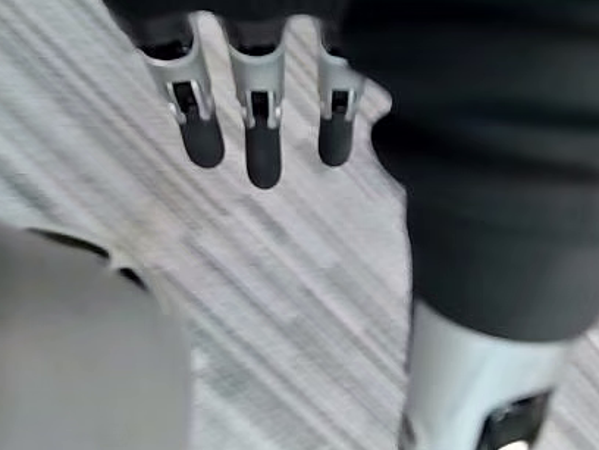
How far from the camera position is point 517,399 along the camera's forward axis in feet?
0.209

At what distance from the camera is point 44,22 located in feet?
1.830

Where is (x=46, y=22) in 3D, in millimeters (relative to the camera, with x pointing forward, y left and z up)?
(558, 302, 240)

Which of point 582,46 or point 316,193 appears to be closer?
point 582,46

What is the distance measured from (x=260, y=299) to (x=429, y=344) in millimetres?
529

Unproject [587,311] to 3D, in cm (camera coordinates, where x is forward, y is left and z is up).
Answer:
(6.1, -4.0, -1.2)

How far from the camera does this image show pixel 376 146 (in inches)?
2.66

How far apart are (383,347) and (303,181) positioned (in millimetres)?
270

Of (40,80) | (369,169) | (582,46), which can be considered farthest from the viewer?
(369,169)

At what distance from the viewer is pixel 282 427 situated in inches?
22.25

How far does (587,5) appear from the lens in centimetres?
6.3

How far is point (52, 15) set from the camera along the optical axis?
56.2 centimetres

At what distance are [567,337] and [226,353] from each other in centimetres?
53.4

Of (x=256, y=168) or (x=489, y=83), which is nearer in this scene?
(x=489, y=83)

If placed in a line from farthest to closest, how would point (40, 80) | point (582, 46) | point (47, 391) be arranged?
point (40, 80) > point (47, 391) > point (582, 46)

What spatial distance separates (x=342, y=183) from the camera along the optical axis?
664 mm

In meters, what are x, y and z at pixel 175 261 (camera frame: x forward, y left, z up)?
(0.557, 0.155, -0.045)

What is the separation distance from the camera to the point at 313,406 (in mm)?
584

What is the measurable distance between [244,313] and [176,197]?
0.566 ft

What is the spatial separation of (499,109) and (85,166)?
562mm

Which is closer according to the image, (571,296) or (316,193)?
(571,296)

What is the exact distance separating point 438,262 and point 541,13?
0.033m

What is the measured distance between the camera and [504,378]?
0.205 ft
